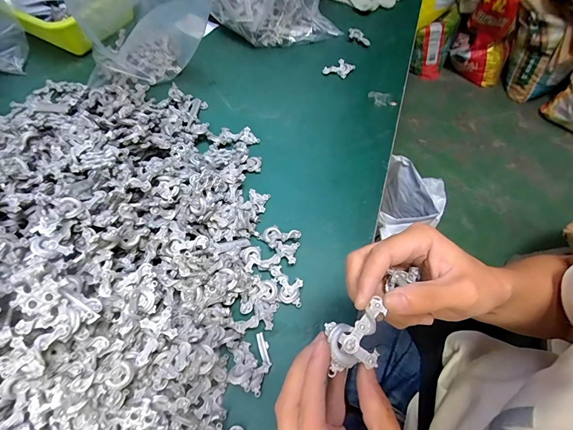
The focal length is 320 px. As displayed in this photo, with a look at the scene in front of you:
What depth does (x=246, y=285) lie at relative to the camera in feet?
1.134

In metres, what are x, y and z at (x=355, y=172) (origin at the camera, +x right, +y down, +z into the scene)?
(0.097, -0.060, 0.448)

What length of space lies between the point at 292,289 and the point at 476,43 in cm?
181.2

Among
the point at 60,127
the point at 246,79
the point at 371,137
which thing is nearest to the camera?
the point at 60,127

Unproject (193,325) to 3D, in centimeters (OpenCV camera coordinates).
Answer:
(-8.8, 10.5, 30.1)

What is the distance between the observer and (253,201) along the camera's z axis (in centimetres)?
40.5

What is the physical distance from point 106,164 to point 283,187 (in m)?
0.208

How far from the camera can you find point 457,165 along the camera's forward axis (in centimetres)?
138.9

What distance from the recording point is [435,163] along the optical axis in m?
1.388

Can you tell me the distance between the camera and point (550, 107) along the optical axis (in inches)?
60.40

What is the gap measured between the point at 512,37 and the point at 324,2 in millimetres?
1430

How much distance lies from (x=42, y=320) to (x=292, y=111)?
416mm

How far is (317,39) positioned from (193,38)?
225 mm

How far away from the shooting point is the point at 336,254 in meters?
0.381

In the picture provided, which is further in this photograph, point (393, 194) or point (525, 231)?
point (525, 231)

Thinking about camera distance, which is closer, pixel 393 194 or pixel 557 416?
pixel 557 416

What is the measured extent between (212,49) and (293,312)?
19.41 inches

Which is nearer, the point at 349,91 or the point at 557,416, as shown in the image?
the point at 557,416

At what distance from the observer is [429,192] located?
0.916m

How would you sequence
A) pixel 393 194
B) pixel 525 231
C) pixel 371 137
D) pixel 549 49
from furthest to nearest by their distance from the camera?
pixel 549 49 > pixel 525 231 > pixel 393 194 > pixel 371 137

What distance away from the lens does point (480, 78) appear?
174.5 cm

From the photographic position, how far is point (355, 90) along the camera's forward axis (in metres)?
0.523

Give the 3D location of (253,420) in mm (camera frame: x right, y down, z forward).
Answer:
(-30, 190, 294)
